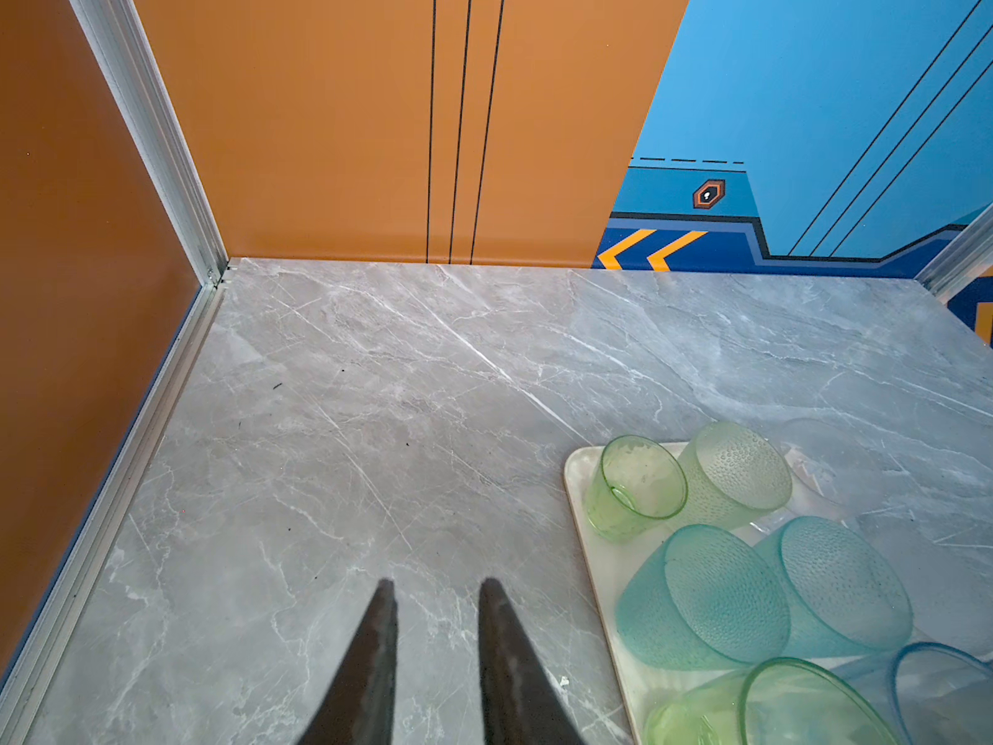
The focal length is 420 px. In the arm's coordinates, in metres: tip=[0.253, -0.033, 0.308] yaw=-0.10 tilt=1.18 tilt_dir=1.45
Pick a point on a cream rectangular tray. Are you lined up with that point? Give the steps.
Cream rectangular tray: pixel (650, 686)
Where the gripper would land if lowered vertically: (412, 713)
Gap right in the picture ≈ 0.190 m
Gap up in the picture ≈ 0.014 m
Picture right, in the arm's axes = (cos(yaw), sin(yaw)) = (cos(-0.10), sin(-0.10)) = (0.995, -0.100)
Picture up, in the arm's axes = (-sin(yaw), cos(yaw)) = (0.100, 0.995)
Move = gap right × picture right + gap up × picture up = 0.190 × (0.995, -0.100) + 0.014 × (0.100, 0.995) = (0.190, -0.005) m
Target = tip + move = (0.253, -0.033) + (0.190, -0.005) = (0.443, -0.038) m
Distance to move = √(0.190² + (-0.005)²) = 0.190 m
Lined up (within 0.02 m)? 0.190 ≥ 0.02, so no
